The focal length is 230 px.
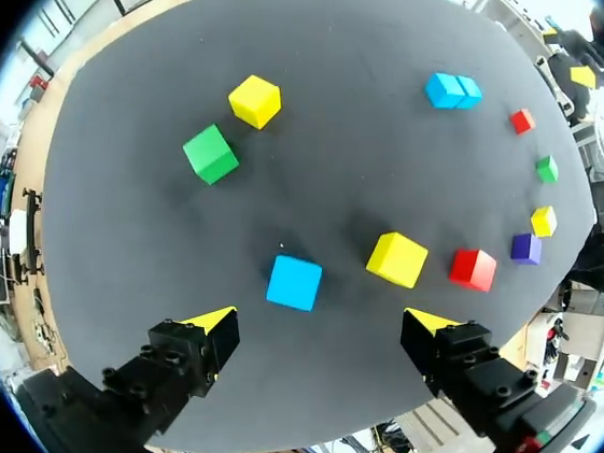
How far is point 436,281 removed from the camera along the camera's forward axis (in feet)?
0.558

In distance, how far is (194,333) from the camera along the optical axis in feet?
0.237

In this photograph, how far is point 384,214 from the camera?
176mm

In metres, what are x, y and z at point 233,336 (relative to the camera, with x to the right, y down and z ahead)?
(-0.034, 0.053, 0.098)

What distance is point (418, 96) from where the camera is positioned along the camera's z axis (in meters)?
0.195

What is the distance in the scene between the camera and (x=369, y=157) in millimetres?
182

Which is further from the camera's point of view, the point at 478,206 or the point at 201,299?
the point at 478,206

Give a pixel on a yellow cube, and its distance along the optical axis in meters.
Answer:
(397, 257), 0.141 meters

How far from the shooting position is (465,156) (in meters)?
0.188

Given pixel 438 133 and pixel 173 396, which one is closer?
pixel 173 396

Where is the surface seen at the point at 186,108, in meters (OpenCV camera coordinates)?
(-0.116, -0.117, 0.182)

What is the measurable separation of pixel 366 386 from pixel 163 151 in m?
0.280

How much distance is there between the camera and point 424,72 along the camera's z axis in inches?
7.94

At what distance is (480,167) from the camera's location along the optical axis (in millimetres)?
187

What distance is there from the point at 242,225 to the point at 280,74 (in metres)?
0.154

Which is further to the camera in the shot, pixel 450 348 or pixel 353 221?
pixel 353 221

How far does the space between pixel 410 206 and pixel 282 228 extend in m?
0.109

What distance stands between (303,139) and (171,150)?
0.121 m
